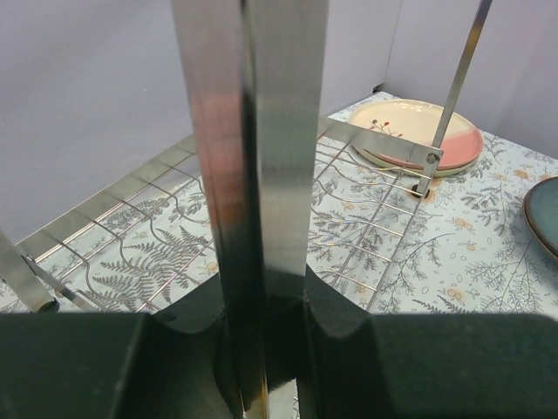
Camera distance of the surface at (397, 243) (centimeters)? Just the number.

40.0

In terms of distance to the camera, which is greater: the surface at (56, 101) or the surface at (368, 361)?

surface at (56, 101)

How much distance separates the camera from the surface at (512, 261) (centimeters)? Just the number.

38.2

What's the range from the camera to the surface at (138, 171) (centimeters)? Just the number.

38.5

